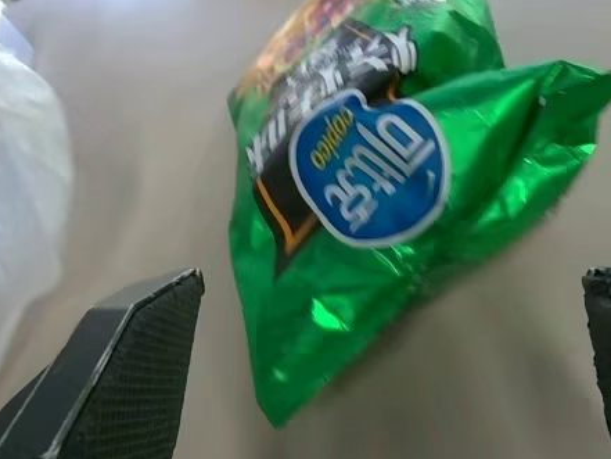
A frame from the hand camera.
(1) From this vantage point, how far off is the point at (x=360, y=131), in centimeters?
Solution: About 16.5 centimeters.
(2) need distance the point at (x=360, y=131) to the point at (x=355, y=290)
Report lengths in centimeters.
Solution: About 4.8 centimeters.
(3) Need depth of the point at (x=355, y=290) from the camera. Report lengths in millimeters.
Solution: About 157 millimeters.
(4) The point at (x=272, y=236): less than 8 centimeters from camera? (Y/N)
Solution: N.
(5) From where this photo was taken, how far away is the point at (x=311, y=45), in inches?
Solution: About 8.4 inches.
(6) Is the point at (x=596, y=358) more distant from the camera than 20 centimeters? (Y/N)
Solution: N.
